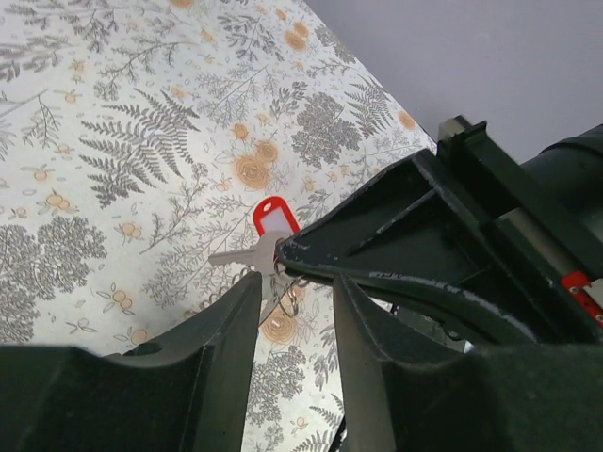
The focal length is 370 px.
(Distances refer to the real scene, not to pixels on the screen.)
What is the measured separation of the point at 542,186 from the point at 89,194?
12.87 inches

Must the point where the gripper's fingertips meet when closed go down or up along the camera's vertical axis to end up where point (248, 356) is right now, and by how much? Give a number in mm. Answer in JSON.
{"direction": "down", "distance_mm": 22}

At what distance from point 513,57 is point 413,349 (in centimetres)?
68.9

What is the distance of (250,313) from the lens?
121 mm

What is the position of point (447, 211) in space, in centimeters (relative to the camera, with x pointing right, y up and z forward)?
(6.0, 0.8, 15.3)

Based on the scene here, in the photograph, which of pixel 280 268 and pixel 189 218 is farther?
pixel 189 218

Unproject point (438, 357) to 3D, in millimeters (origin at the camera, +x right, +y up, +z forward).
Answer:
(15, -14, 40)

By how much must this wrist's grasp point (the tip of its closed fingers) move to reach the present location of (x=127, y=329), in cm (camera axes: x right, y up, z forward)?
(-13.5, -5.9, 13.8)

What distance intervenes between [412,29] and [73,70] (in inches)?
21.23

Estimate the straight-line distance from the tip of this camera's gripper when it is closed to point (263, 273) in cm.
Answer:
4.3

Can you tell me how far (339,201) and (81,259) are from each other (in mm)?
299

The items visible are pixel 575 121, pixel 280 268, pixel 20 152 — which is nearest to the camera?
pixel 280 268

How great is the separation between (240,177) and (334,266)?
266mm

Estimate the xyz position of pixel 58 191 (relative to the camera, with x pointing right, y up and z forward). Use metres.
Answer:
(-0.203, 0.032, 0.301)

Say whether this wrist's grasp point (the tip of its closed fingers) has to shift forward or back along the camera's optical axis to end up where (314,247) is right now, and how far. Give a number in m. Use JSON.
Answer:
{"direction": "forward", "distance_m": 0.026}

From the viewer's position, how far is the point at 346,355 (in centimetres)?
10.9

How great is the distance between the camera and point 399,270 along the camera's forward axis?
0.158 meters

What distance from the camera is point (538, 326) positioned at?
0.124 metres

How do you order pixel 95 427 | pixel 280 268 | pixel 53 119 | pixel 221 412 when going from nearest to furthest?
pixel 95 427, pixel 221 412, pixel 280 268, pixel 53 119

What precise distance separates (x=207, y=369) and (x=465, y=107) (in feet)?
2.410

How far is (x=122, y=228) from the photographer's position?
317 millimetres

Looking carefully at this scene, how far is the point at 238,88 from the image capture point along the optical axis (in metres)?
0.463

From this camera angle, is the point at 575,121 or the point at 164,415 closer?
the point at 164,415

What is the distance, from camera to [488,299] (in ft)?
0.456

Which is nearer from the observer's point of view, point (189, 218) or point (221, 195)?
point (189, 218)

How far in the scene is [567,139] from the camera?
0.157m

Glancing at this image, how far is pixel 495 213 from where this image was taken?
0.493 feet
